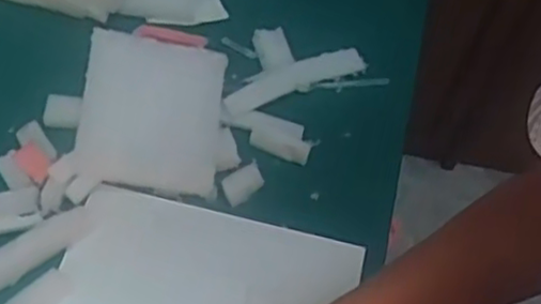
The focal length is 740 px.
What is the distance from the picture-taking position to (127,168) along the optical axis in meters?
0.782

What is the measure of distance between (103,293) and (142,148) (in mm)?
160

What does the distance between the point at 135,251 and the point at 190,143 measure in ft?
0.443

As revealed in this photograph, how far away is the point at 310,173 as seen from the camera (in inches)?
32.55

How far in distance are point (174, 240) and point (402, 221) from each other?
106.5 cm

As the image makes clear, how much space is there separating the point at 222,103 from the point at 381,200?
0.209m

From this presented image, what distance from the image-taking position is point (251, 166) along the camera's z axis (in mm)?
812

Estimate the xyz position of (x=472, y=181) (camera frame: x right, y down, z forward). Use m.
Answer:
(0.473, 0.070, 1.736)

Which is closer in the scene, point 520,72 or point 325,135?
point 325,135

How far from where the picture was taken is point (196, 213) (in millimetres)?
788

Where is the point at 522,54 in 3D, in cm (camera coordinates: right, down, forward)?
(48.4, -18.7, 142.5)

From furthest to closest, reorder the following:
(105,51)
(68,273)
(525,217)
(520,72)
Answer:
(520,72), (105,51), (68,273), (525,217)

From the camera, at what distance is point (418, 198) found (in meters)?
1.737

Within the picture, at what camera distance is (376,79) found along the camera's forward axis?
89.6 centimetres

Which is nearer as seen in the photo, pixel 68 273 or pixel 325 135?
pixel 68 273

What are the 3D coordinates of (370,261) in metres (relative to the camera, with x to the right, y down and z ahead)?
(0.107, 0.117, 0.786)

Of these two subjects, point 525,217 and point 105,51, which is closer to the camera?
point 525,217

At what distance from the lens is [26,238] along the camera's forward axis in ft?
2.451

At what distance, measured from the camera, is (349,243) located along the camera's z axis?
0.789 meters

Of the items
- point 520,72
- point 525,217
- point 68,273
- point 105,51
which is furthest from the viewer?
point 520,72

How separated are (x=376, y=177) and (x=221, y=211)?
0.182m

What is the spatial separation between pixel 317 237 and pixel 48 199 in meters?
0.285

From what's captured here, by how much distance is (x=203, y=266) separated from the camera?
770mm
